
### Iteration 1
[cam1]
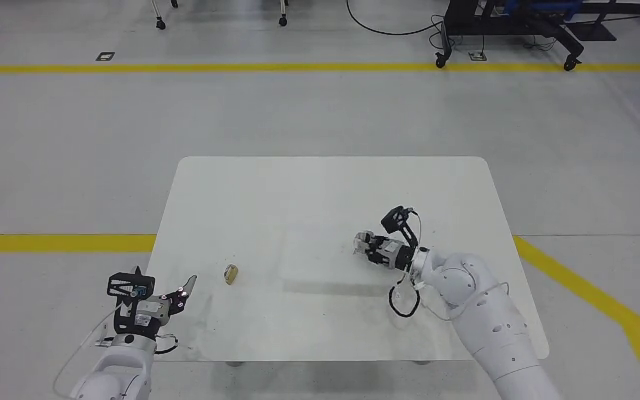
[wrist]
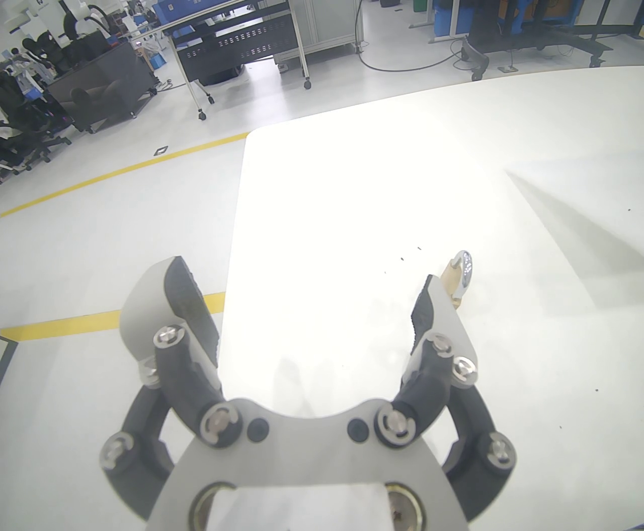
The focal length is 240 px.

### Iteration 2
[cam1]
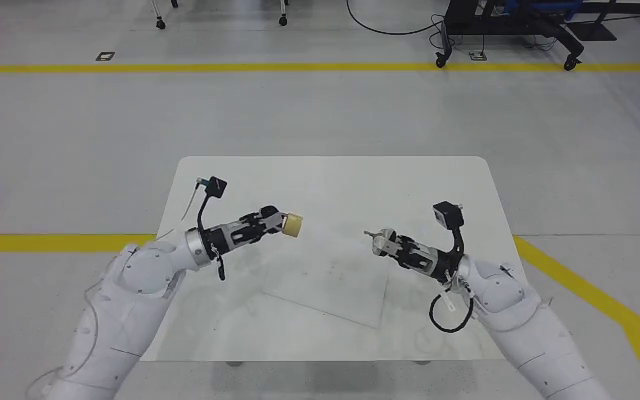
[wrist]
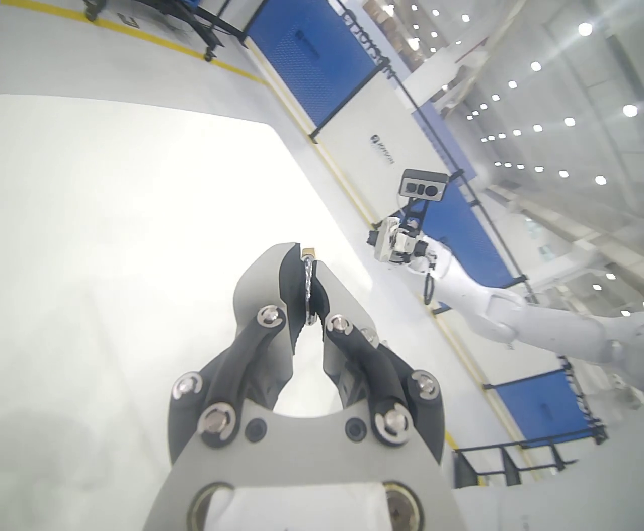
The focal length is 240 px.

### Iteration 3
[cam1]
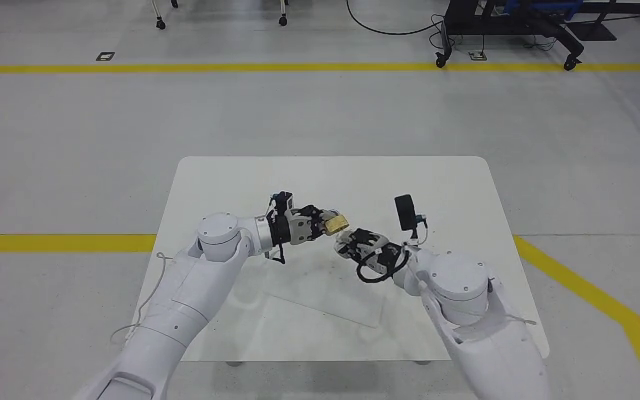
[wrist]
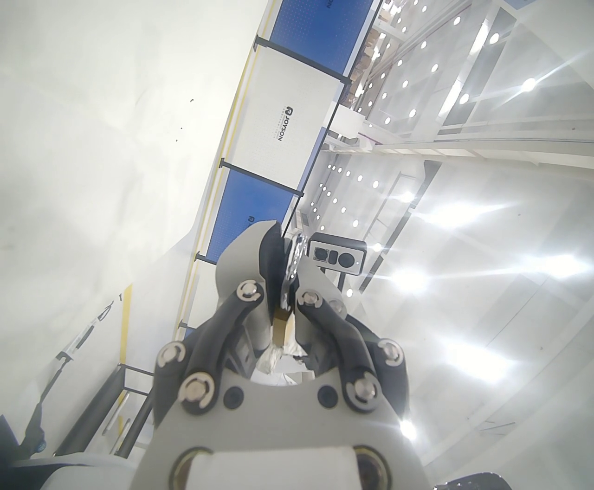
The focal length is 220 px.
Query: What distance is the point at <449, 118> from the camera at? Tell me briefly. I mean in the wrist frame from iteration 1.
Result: That's 37.6 centimeters.
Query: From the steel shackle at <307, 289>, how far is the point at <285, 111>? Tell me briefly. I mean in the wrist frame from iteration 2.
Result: Around 344.3 centimeters.
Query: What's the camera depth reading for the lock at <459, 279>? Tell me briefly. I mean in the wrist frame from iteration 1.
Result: That's 18.7 centimeters.
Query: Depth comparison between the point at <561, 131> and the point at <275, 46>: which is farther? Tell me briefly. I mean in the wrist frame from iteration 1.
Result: The point at <275, 46> is more distant.
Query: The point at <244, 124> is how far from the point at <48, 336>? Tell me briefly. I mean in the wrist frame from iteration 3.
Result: Somewhere around 304.3 centimeters.
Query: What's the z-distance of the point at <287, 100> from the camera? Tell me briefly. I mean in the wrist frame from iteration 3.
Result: Its depth is about 263.0 centimeters.
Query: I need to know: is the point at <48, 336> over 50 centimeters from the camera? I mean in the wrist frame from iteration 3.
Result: no
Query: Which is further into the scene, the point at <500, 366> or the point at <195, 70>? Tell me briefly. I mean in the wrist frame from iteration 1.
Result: The point at <195, 70> sits farther back.
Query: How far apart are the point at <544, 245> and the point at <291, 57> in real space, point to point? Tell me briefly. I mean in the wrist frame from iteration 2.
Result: Around 522.9 centimeters, point to point.
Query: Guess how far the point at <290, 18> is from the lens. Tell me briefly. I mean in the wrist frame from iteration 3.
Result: 230.3 centimeters from the camera.
